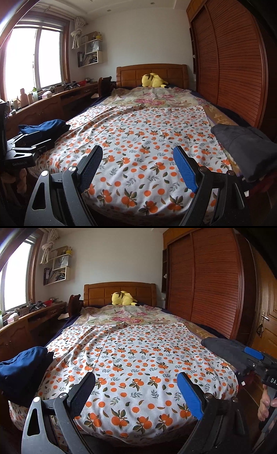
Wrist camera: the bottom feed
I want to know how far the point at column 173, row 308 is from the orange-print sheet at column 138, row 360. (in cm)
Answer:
~146.7 cm
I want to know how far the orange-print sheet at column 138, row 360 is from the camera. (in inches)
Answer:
~19.3 in
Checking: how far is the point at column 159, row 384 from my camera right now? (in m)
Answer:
~0.350 m
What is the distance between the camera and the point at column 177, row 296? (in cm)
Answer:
~147.4 cm
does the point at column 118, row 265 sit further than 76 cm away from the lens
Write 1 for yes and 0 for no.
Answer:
1
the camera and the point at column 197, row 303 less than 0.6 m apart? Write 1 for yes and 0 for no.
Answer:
0
